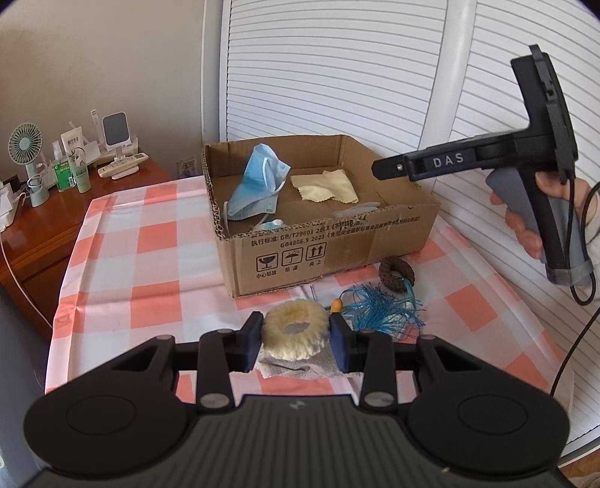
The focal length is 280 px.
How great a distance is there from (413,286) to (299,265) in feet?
0.451

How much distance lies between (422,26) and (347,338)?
0.561 metres

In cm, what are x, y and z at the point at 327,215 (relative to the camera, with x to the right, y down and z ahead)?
(4.0, -4.7, 35.9)

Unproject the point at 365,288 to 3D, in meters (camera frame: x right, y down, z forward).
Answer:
(0.074, 0.039, 0.290)

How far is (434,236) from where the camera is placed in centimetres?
37.5

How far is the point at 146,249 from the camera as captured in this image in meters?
0.317

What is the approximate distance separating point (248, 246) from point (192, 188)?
0.251 meters

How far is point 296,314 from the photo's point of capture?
14.2cm

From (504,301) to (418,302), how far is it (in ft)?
0.456

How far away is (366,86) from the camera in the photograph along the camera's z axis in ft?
1.671

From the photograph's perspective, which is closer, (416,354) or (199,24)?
(416,354)

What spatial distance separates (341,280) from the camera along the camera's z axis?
304mm

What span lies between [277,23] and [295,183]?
54.4cm

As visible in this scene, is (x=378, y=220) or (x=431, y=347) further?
(x=378, y=220)

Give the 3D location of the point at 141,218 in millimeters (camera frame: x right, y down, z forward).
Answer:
(-226, -49, 362)

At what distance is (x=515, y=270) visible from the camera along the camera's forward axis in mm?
399

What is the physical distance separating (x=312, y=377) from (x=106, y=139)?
2.255ft

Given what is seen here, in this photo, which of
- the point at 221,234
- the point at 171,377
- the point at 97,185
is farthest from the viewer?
the point at 97,185

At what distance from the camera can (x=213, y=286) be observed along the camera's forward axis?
0.932 ft

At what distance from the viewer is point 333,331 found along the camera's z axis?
4.90 inches

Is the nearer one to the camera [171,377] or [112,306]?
[171,377]

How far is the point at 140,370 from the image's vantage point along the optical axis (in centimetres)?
7.7

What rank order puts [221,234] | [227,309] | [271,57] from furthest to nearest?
[271,57] > [227,309] > [221,234]
